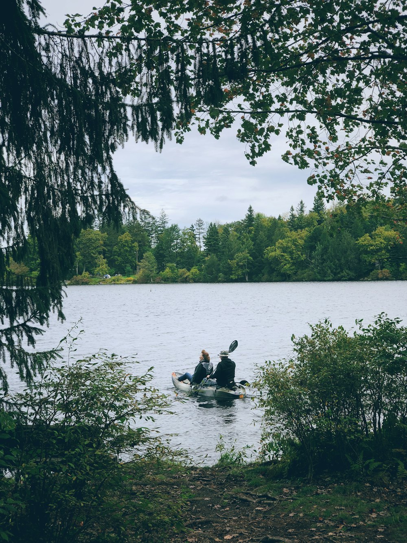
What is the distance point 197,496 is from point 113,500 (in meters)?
2.79

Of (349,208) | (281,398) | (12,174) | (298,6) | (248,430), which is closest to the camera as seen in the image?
(12,174)

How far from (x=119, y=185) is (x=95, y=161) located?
1.29 ft

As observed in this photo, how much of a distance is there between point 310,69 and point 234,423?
10.7m

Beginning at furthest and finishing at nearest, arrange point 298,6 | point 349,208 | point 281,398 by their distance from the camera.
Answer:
1. point 349,208
2. point 281,398
3. point 298,6

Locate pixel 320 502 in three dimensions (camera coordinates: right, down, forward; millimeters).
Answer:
(1596, 3147, 6320)

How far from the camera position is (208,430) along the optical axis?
1375 cm

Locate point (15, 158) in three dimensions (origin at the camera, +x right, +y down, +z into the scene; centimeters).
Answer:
(-197, -118, 485)

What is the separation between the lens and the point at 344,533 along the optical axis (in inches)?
212

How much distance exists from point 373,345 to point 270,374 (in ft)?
5.41

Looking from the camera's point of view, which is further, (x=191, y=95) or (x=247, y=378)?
(x=247, y=378)

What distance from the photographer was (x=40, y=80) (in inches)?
181

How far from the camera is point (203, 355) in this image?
16.9 metres

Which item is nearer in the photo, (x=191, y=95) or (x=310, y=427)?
(x=191, y=95)

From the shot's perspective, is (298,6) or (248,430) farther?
(248,430)

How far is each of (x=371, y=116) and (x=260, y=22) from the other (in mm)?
3076

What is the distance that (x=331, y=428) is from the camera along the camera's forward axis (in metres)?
7.00

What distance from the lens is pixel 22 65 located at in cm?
453

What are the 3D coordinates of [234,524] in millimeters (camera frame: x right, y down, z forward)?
(407, 3341, 6137)

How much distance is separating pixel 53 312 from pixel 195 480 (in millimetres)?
4451

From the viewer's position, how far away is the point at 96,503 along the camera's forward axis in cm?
459

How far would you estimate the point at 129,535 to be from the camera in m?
4.89

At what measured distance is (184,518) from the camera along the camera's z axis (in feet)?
20.6
